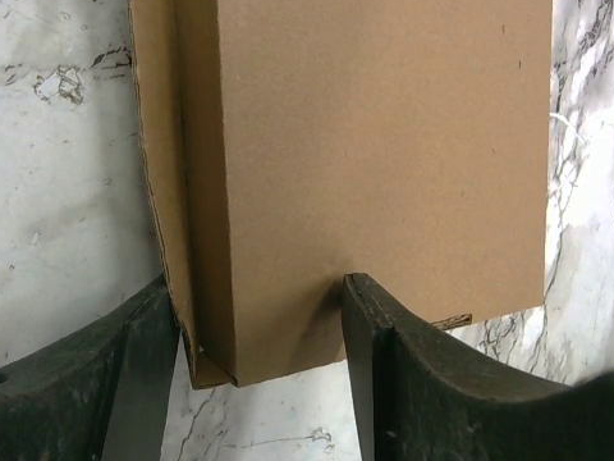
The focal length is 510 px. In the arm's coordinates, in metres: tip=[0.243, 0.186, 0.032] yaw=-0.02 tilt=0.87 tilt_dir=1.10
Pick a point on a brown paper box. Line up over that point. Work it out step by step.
Brown paper box: pixel (351, 58)
Going straight down, the gripper lands at: (260, 281)
Gap right in the picture ≈ 0.024 m
Gap up in the picture ≈ 0.064 m
Picture right, in the arm's axes = (cos(yaw), sin(yaw)) = (cos(-0.02), sin(-0.02)) = (1.000, -0.020)
Picture up, in the arm's axes = (-sin(yaw), cos(yaw)) = (0.020, 1.000)
Move = gap right × picture right + gap up × picture up = 0.024 × (1.000, -0.020) + 0.064 × (0.020, 1.000) = (0.025, 0.064) m
Goal = tip + move = (0.243, 0.186) + (0.025, 0.064) = (0.268, 0.250) m
Length of the move = √(0.025² + 0.064²) = 0.069 m
Lined up before moving (within 0.02 m)? 0.069 ≥ 0.02, so no
